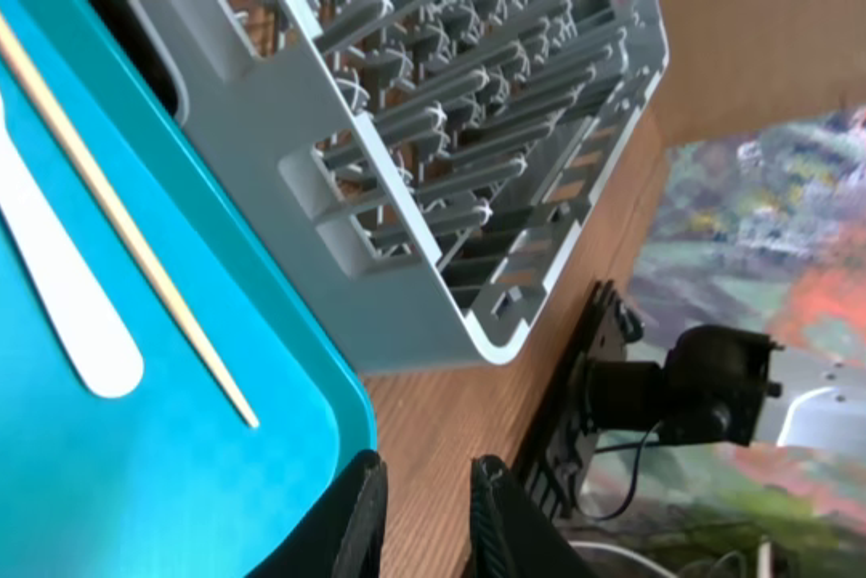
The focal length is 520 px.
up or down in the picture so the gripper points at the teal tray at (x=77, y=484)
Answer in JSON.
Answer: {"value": "down"}
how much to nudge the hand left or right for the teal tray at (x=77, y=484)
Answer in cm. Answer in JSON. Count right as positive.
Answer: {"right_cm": -13.4}
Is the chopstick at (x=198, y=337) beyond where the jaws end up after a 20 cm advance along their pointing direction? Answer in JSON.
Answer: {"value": false}
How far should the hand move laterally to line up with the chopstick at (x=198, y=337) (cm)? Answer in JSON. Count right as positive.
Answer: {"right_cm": -10.4}
